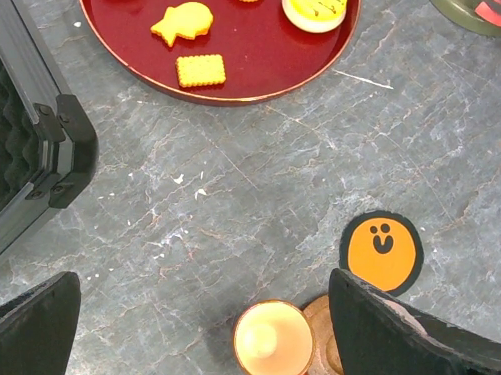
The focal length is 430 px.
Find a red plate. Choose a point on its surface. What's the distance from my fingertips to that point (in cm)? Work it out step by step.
Where the fingertips would meet: pixel (202, 281), depth ~ 14.9 cm
Red plate: pixel (276, 56), depth ~ 45.8 cm
Forward = object depth - fingertip depth = 45.8 - 14.9 = 30.9 cm
Right of the fingertips ~ 7.5 cm
Down from the fingertips ~ -20.0 cm
Distance = sqrt(forward**2 + right**2 + down**2) = sqrt(30.9**2 + 7.5**2 + (-20.0)**2) = 37.6 cm
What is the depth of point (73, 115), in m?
0.244
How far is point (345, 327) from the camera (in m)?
0.131
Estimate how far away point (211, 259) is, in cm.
40.0
